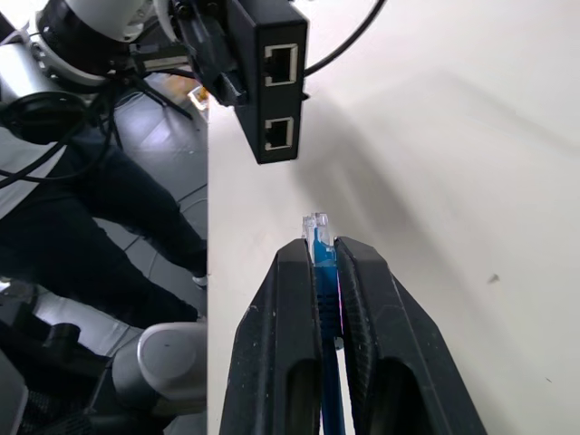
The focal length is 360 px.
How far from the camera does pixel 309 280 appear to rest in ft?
0.238

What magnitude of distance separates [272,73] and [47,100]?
0.218 metres

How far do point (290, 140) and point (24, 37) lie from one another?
23.3 centimetres

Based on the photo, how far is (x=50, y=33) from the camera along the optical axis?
0.768ft

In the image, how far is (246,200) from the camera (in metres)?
0.285

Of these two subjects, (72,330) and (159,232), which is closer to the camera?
(72,330)

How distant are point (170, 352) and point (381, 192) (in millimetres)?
265

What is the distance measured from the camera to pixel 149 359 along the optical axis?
35.3cm

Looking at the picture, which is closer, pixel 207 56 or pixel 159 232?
pixel 207 56

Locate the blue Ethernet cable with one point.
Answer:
(317, 237)

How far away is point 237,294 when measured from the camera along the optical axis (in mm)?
231

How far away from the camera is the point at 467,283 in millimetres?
176

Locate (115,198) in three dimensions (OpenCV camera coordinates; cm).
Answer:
(-38.3, -4.4, 80.3)

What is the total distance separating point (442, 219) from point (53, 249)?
2.283ft

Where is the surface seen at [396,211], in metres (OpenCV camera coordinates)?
(0.069, -0.004, 0.221)

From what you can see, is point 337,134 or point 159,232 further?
point 159,232

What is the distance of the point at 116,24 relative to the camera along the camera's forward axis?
226mm

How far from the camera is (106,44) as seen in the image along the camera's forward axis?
239 mm
